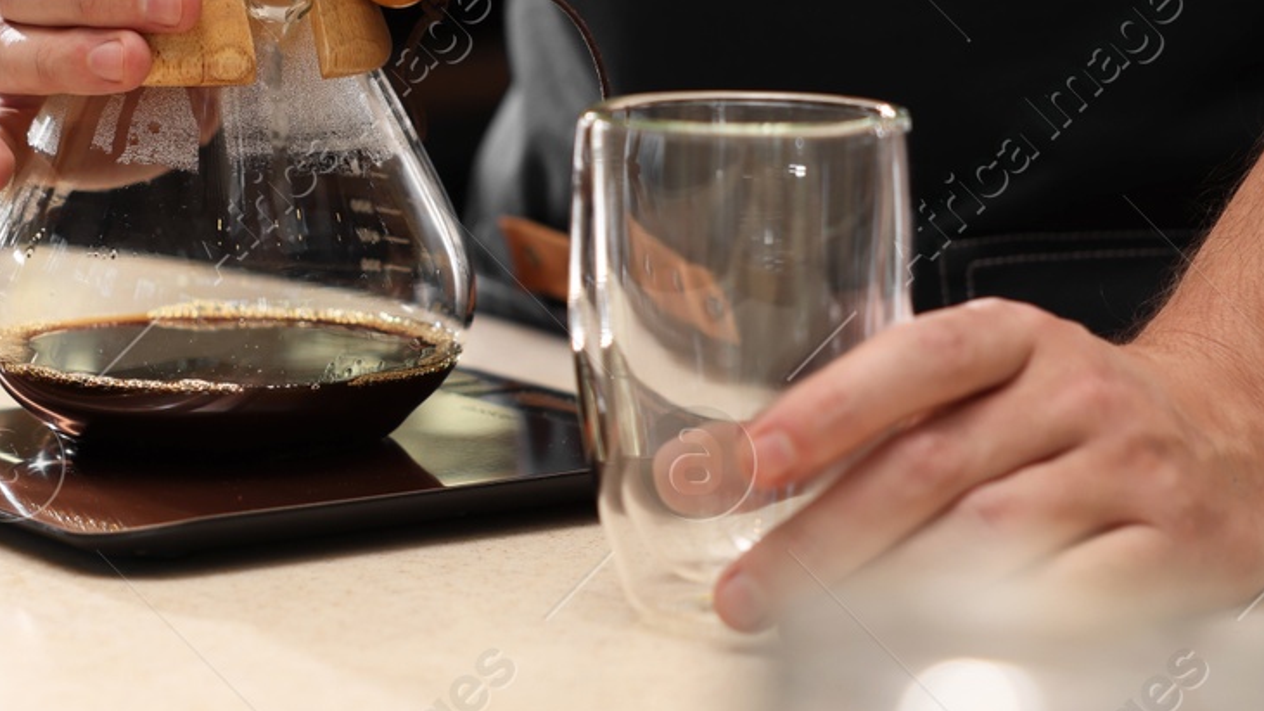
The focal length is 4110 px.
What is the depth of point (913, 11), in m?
1.402
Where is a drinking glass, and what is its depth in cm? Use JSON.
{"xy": [721, 303], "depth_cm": 96.9}
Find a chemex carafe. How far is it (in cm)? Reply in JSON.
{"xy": [274, 80], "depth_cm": 109.7}
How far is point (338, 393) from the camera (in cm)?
109.0
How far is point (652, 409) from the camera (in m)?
0.980
